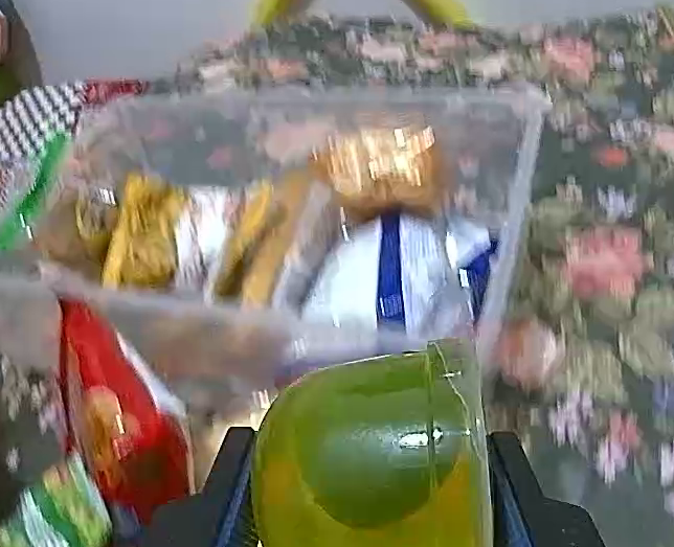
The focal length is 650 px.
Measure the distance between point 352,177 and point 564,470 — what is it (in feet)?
0.493

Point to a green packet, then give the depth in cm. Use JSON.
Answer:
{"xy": [39, 530], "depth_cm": 18.9}

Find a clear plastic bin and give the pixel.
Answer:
[520, 185]

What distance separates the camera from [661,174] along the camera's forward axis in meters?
0.340

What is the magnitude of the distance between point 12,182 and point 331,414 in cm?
95.9

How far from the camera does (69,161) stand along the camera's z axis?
1.050 ft

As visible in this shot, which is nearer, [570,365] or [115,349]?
[115,349]

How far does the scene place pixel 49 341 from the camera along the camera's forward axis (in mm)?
285

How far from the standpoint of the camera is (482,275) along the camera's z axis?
26.2 cm

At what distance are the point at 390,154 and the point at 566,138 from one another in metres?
0.191

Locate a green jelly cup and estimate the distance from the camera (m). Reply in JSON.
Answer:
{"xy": [374, 479], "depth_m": 0.092}

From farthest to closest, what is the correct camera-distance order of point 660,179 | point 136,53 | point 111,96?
point 136,53
point 111,96
point 660,179

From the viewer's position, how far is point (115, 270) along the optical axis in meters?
0.292

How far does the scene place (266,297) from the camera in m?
0.269

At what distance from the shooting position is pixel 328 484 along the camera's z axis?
94mm

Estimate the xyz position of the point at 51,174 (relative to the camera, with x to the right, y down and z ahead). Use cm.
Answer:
(-15.1, -5.3, 31.7)

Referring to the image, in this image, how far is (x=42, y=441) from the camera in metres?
0.289

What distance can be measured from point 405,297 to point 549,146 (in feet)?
0.703

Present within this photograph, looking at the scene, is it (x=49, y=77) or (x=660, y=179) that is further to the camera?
(x=49, y=77)

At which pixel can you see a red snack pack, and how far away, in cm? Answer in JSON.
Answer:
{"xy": [118, 417], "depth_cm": 18.9}

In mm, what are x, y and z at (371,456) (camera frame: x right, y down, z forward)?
(5, 27, 94)
